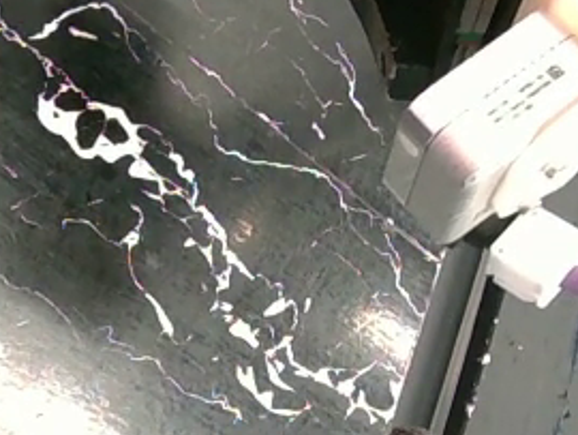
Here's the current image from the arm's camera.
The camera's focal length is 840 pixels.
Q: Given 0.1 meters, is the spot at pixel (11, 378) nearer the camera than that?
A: no
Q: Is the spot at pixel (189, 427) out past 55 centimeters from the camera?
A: no
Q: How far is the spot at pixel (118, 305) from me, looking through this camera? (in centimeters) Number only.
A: 30.1
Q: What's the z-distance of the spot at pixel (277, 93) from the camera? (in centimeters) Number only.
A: 37.0
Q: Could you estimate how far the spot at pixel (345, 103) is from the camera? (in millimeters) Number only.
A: 395
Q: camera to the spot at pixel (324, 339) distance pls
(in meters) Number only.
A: 0.360
